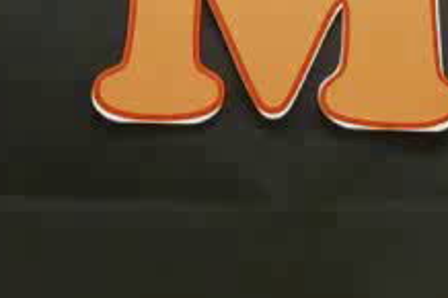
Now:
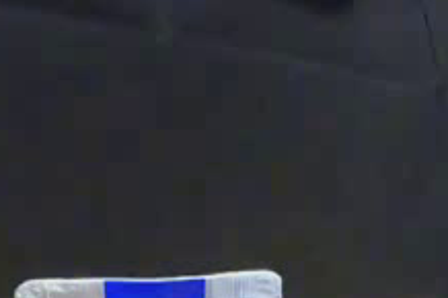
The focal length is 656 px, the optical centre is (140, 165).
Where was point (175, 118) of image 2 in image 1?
[306, 275]
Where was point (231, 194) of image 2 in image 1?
out of view
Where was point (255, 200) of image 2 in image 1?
out of view
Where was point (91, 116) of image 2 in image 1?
[226, 285]
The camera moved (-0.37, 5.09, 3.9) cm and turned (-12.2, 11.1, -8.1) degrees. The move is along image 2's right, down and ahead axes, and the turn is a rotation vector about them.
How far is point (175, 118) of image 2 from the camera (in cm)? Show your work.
Match in image 1: (306, 275)
Lens distortion: too large to triangulate
Estimated depth ≈ 61.9 cm
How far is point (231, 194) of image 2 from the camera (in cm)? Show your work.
Match in image 1: out of view, so can't triangulate
Estimated depth ≈ 65.2 cm
